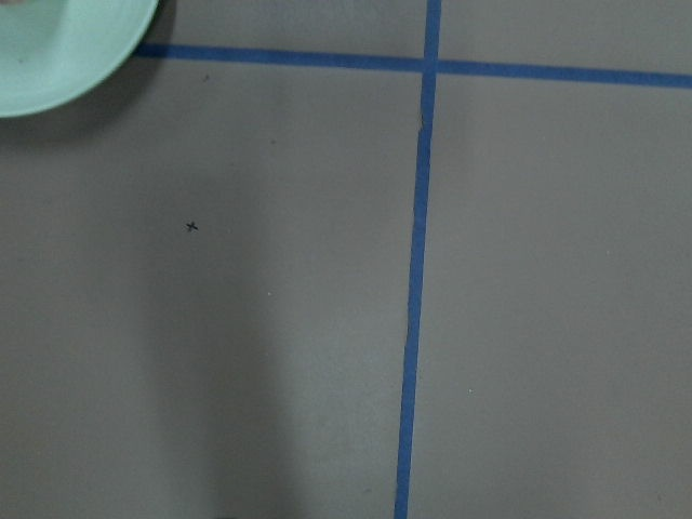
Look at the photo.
[request] What's the depth of the point at (274,134) in this frame, in cm? Digits only.
[reply] 35.9
[request] please estimate depth for the point at (9,384)
I need it in cm. Digits only.
[reply] 36.8
[request] Q: distance between the point at (274,134) and the point at (9,384), in cm? Digits only.
[reply] 26.9
[request] What is the distance between the point at (401,471) and the point at (503,30), measured point to point, in cm? Digits only.
[reply] 33.6
[request] The point at (637,475) is how far from the camera, in cm? Digits only.
[reply] 39.0
